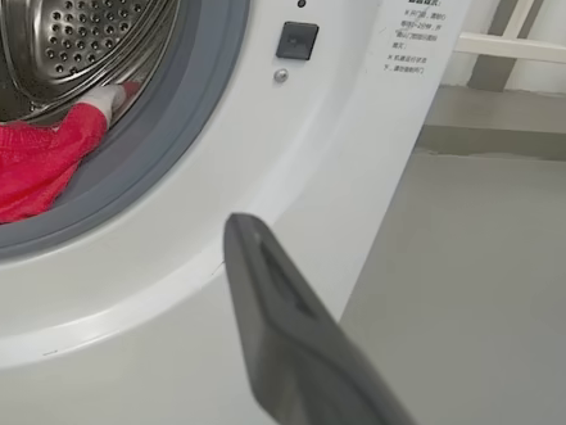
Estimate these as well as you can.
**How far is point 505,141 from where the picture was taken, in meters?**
I'd estimate 1.646 meters.

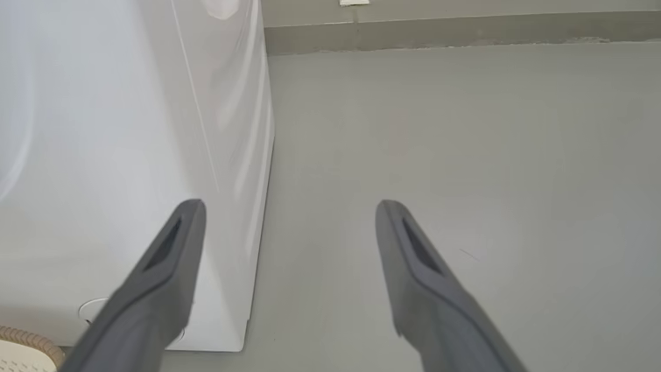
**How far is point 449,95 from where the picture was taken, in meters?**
I'd estimate 0.914 meters.

